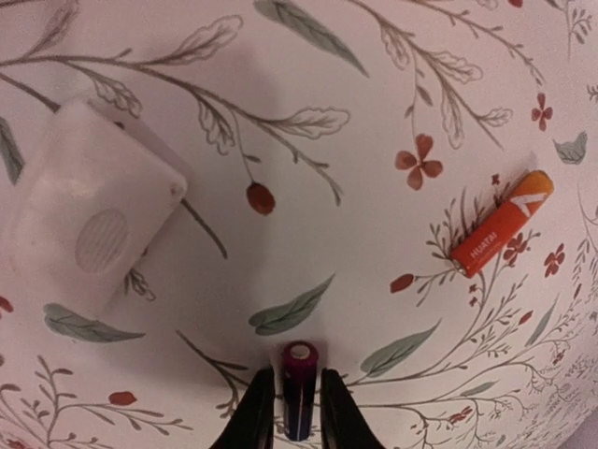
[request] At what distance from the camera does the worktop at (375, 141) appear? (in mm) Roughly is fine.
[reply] 74
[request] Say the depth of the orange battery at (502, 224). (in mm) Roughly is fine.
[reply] 82
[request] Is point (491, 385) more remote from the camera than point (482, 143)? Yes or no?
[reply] Yes
